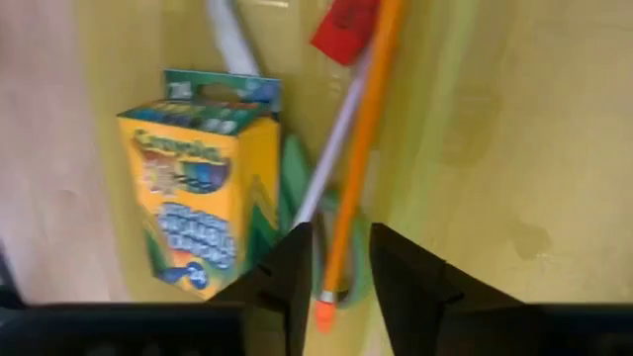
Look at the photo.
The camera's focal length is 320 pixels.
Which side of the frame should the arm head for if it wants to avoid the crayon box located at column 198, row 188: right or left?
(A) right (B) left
(A) right
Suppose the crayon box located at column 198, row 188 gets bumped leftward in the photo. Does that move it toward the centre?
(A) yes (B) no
(B) no
